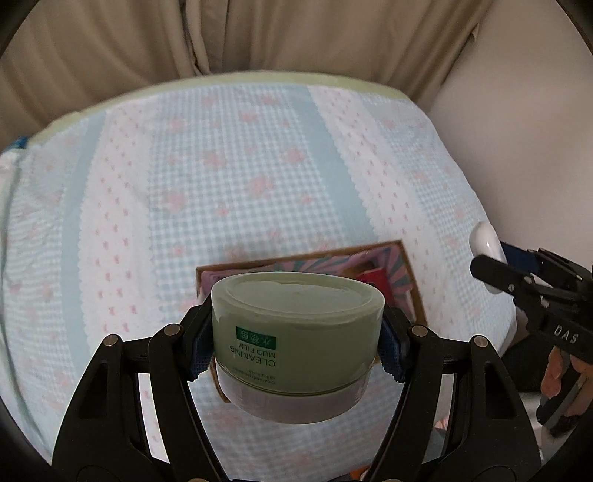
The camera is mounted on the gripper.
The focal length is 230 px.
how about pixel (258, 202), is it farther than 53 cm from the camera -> Nope.
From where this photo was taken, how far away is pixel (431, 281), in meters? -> 0.434 m.
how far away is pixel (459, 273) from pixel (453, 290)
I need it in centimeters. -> 5.7 cm.
